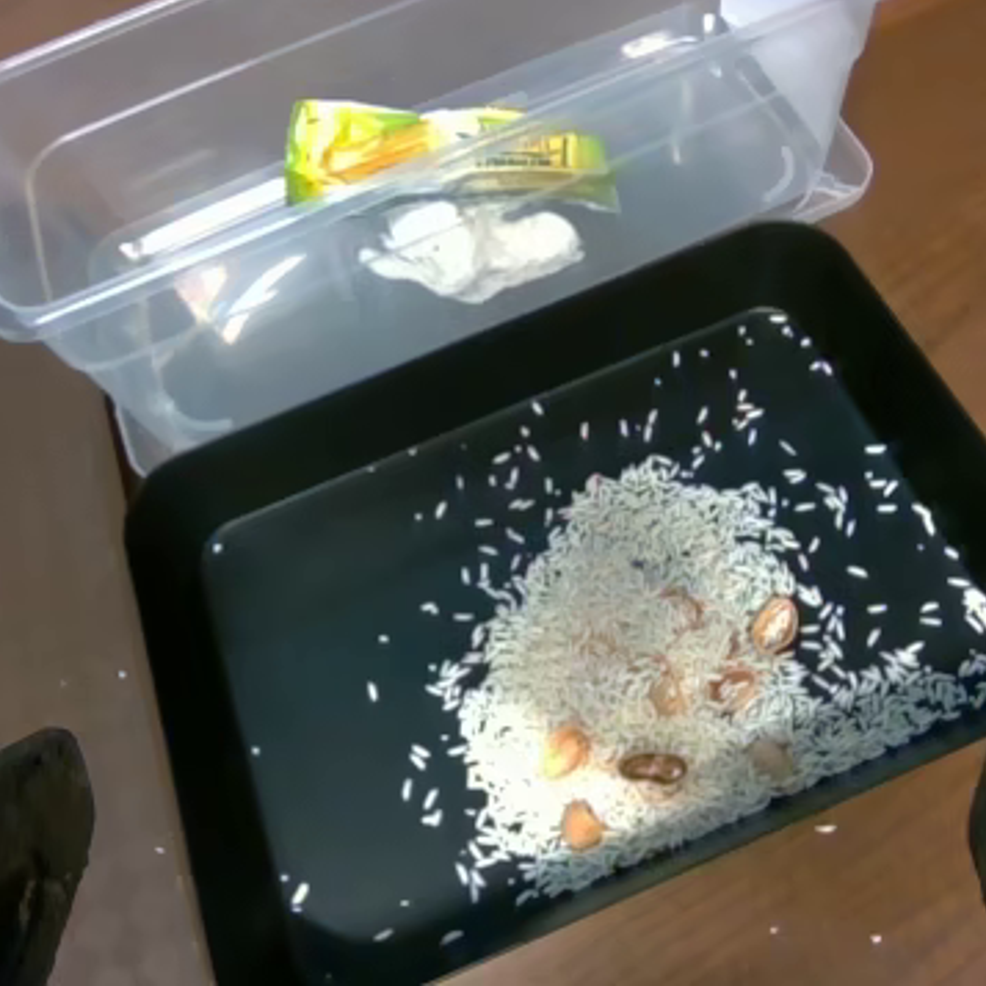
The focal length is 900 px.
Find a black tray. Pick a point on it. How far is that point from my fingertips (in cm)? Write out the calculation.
Where the fingertips would meet: pixel (517, 814), depth: about 9.5 cm
Black tray: pixel (291, 542), depth: about 33.1 cm
Forward = object depth - fingertip depth = 33.1 - 9.5 = 23.6 cm
Right of the fingertips: about -8.4 cm
Down from the fingertips: about -1.4 cm
Distance = sqrt(forward^2 + right^2 + down^2) = sqrt(23.6^2 + (-8.4)^2 + (-1.4)^2) = 25.1 cm
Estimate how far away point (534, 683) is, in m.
0.297
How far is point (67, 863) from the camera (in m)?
0.092
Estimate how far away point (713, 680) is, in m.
0.289
